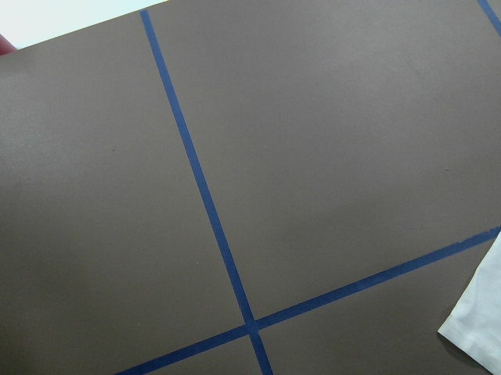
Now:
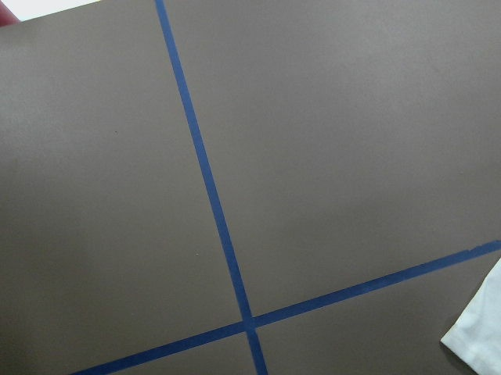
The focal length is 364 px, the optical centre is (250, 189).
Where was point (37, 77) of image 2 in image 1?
[35, 103]
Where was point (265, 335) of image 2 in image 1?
[268, 337]
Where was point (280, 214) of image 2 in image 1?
[275, 219]
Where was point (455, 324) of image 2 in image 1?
[450, 315]
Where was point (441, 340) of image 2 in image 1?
[438, 331]
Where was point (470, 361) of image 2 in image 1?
[468, 349]
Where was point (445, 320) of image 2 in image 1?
[440, 312]
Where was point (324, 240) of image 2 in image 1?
[319, 241]
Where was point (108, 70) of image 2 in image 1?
[102, 92]
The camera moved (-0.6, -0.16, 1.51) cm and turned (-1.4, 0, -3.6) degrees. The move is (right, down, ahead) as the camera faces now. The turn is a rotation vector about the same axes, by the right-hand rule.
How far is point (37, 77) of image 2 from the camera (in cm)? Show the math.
Same point in image 1: (35, 103)
Lens distortion: small
Without the rotation = (35, 103) rotated by (1.4, 0, 3.6) degrees = (40, 80)
Shift in x = 40 - 37 = 3 px, too small to triangulate
Estimated depth ≈ 41.0 cm
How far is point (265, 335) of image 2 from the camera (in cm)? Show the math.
Same point in image 1: (268, 337)
Lens distortion: small
Without the rotation = (268, 337) rotated by (1.4, 0, 3.6) degrees = (259, 328)
Shift in y = 328 - 335 = -7 px, too small to triangulate
Estimated depth ≈ 35.1 cm
